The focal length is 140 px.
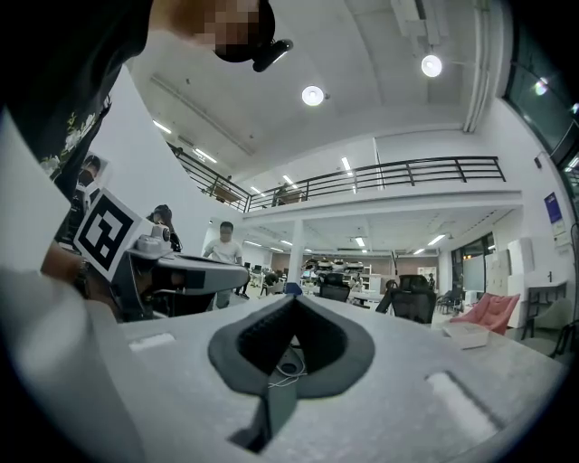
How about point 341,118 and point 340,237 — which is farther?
point 340,237

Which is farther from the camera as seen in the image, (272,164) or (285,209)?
(272,164)

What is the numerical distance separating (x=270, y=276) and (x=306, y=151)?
6.25 metres

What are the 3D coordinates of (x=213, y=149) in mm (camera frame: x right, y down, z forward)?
(-4376, -4238, 6212)

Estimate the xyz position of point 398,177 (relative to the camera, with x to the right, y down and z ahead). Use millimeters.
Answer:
(2486, -1167, 2634)

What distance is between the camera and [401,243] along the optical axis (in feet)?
15.52

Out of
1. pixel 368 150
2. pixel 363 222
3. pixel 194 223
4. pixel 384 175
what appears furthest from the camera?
pixel 368 150

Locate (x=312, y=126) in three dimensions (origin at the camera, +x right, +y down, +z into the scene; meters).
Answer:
(0.736, -3.833, 4.436)

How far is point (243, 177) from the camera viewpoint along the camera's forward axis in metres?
6.49

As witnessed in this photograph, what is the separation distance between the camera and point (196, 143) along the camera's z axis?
575.2 centimetres

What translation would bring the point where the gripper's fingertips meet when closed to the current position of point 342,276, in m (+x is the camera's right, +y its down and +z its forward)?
(0.705, 0.644, 1.692)

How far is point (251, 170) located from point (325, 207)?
4.72m

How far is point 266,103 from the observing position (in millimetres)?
3891

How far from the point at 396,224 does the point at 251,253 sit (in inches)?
345.20

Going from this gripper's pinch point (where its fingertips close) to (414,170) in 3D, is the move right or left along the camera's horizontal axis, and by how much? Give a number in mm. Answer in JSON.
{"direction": "right", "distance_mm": 2903}

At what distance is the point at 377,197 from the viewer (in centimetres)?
256.5

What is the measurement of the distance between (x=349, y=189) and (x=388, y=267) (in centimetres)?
578.1

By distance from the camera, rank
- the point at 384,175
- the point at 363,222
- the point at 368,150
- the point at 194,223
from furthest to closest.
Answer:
the point at 368,150, the point at 363,222, the point at 384,175, the point at 194,223

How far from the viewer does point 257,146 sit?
588.8cm

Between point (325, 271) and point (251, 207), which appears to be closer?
point (325, 271)

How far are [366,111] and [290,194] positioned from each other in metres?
3.84

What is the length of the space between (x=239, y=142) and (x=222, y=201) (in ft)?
9.87

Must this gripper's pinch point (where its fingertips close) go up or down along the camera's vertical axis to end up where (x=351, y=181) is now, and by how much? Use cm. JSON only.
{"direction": "up", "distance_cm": 134.4}

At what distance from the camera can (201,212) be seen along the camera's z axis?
2438mm

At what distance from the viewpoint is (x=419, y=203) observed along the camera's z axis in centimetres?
210.0

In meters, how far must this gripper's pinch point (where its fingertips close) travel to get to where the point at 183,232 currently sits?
2.63

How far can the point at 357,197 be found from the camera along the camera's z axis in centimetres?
282.3
